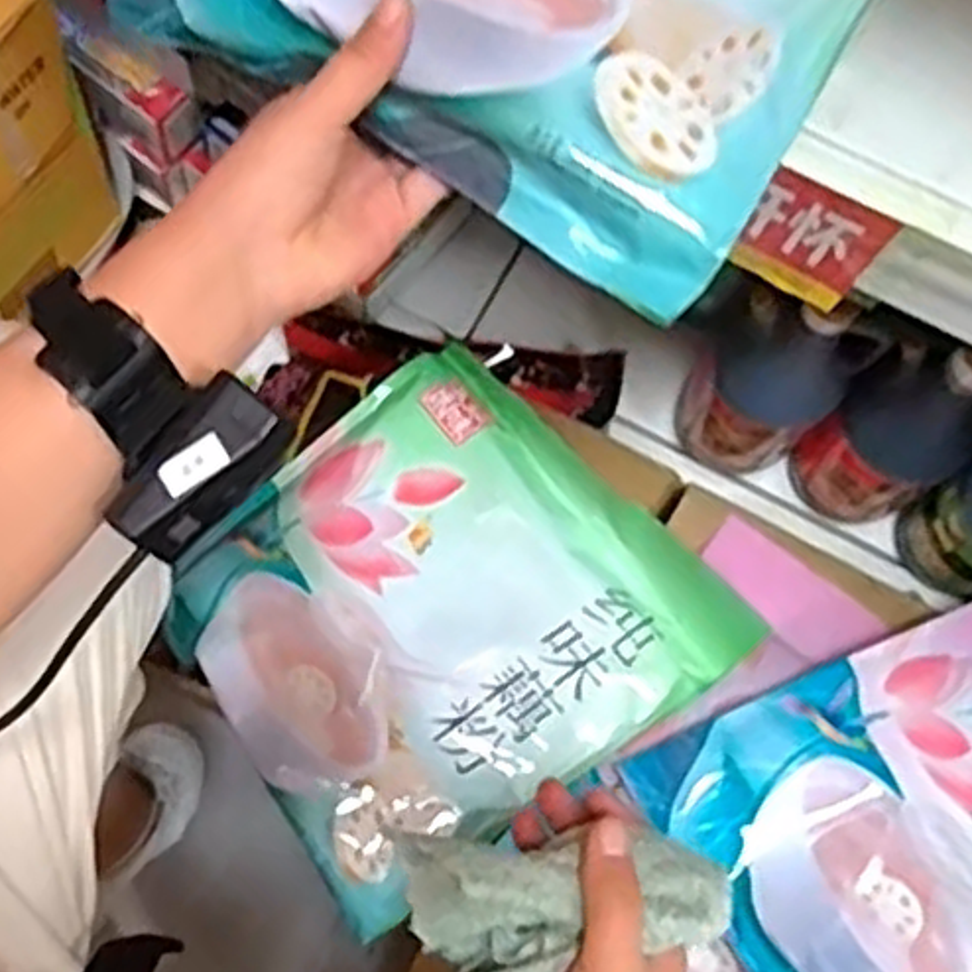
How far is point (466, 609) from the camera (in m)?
0.737
